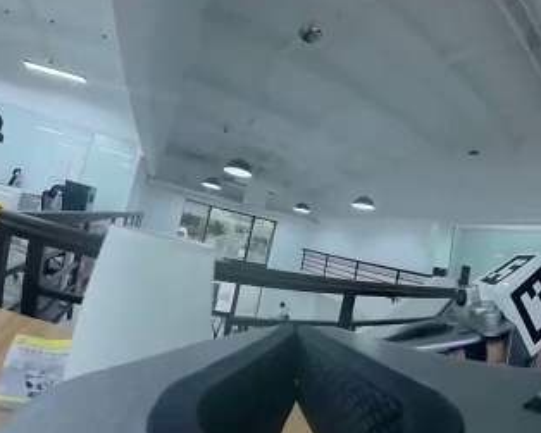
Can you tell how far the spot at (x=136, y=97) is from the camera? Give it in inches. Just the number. 89.5
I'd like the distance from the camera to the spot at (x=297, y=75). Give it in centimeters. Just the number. 350.0
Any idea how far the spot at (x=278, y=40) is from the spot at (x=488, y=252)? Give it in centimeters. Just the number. 614.7
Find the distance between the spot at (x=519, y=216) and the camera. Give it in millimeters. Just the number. 4297
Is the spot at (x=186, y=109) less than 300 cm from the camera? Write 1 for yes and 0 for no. 0
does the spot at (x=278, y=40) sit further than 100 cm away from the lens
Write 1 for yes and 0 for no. 1
